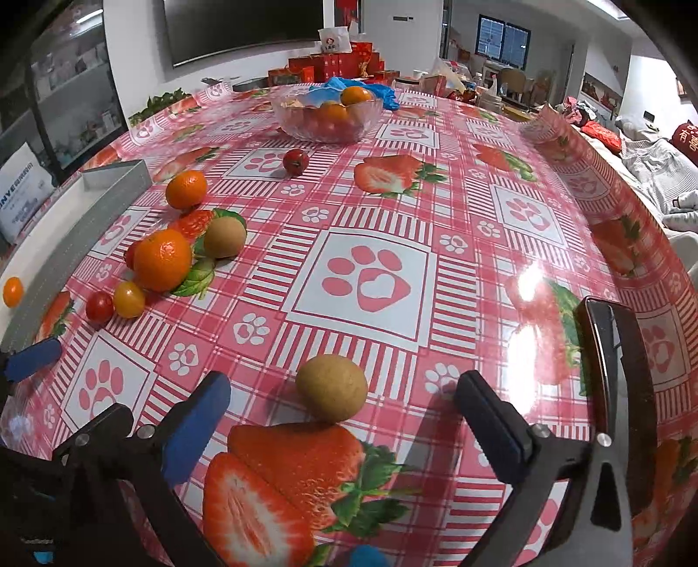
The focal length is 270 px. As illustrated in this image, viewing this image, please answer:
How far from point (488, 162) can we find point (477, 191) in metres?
0.090

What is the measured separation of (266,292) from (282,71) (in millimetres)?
2189

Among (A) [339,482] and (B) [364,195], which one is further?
(B) [364,195]

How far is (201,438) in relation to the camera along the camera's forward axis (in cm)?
7.7

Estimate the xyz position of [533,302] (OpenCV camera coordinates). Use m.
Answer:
(0.121, 0.003, 0.138)

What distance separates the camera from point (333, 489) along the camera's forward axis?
0.086 metres

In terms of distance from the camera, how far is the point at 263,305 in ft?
0.455

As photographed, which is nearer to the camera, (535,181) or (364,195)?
(364,195)

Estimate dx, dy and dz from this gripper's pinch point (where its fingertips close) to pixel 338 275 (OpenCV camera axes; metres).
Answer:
(-0.003, -0.049, 0.020)

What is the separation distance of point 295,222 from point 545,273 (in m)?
0.184

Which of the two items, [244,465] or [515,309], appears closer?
[244,465]

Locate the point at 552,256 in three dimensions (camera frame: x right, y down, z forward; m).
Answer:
(0.166, -0.033, 0.163)

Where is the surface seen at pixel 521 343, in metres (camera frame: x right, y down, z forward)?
(0.099, 0.025, 0.123)

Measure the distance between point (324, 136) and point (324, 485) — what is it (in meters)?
0.293

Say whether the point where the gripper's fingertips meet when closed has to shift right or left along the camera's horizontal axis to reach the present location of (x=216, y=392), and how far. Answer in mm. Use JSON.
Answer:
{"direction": "left", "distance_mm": 52}

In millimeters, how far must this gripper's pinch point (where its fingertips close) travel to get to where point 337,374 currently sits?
40

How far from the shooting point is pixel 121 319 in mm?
133

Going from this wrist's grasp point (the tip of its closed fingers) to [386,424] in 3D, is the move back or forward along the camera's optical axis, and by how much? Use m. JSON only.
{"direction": "back", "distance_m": 0.026}

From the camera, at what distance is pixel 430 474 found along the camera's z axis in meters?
0.089

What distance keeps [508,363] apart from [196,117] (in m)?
0.641

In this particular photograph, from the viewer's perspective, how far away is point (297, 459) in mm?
93

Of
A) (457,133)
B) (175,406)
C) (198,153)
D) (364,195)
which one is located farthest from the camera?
(457,133)

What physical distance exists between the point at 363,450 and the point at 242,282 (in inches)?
4.33

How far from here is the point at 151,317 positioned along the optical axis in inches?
5.27

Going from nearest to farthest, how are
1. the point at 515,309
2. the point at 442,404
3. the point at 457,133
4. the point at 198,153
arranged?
1. the point at 442,404
2. the point at 515,309
3. the point at 198,153
4. the point at 457,133

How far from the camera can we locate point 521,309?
0.444 ft

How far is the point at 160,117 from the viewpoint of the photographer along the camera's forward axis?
36.9 cm
